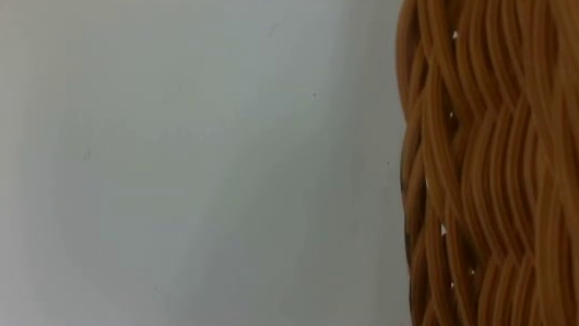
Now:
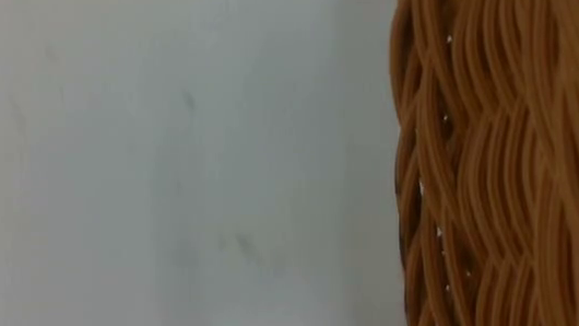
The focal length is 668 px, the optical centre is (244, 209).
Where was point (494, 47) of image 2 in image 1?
moved
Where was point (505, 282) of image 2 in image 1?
moved
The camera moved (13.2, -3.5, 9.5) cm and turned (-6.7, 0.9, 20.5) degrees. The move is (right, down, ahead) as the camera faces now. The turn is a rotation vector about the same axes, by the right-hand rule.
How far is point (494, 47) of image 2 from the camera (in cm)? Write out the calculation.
Match in image 1: it moved, so can't triangulate
Depth by eye ~ 13.3 cm
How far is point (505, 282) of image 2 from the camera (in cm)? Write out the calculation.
Match in image 1: it moved, so can't triangulate
Depth by eye ~ 12.8 cm
